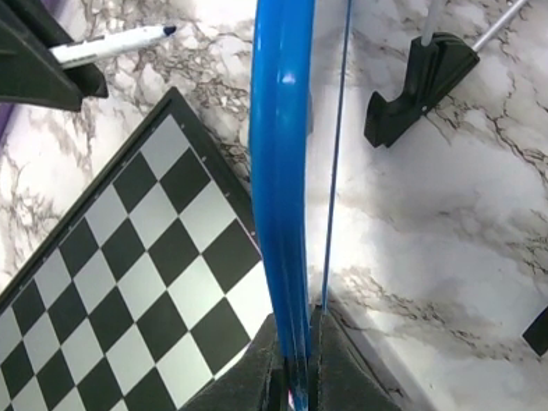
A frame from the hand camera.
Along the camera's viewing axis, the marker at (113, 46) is 257 millimeters out.
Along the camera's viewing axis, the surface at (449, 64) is 296 millimeters out.
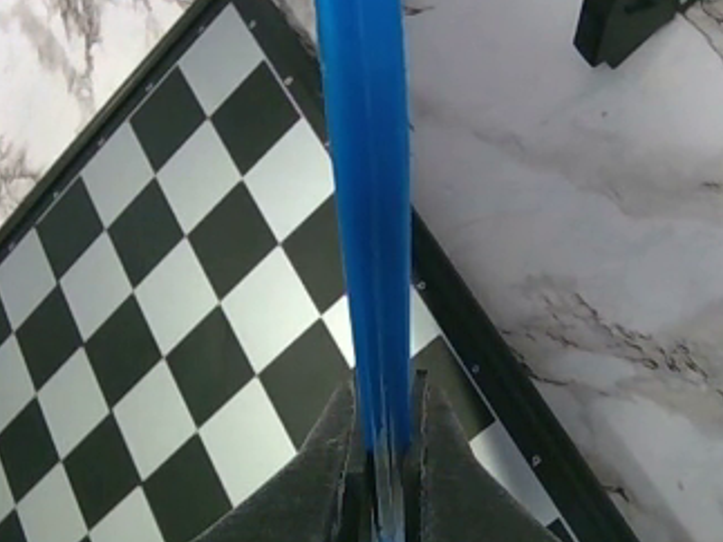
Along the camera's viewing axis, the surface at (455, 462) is 105 millimeters out.
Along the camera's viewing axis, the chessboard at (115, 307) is 385 millimeters out.
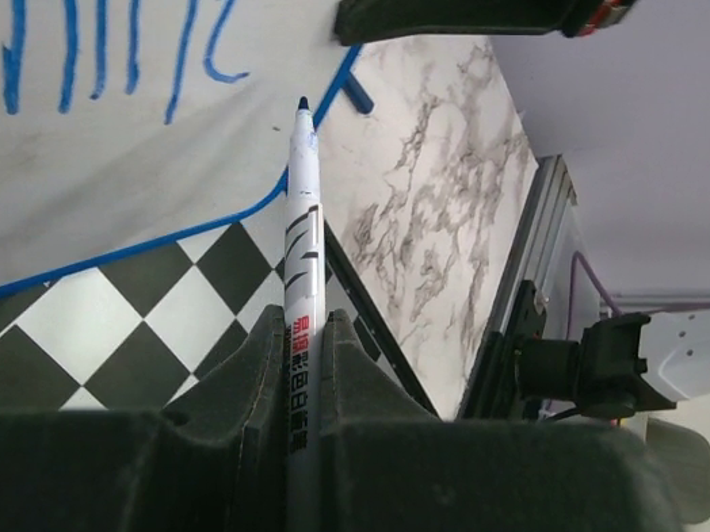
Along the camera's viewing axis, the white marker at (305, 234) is 132 millimeters out.
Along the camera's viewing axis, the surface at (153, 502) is 34 millimeters out.
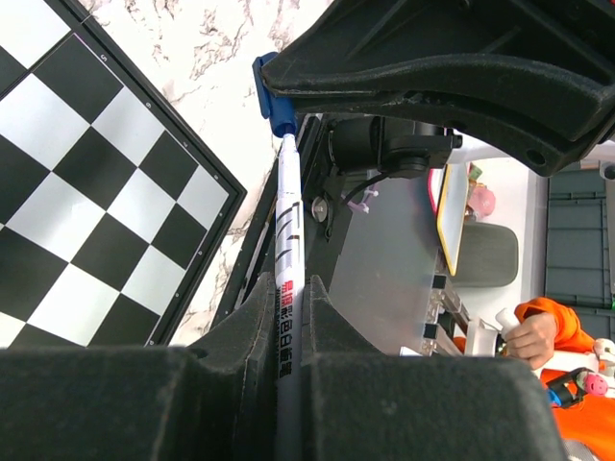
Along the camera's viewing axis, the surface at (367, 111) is 159 millimeters out.
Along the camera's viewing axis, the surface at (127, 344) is 235 millimeters out.
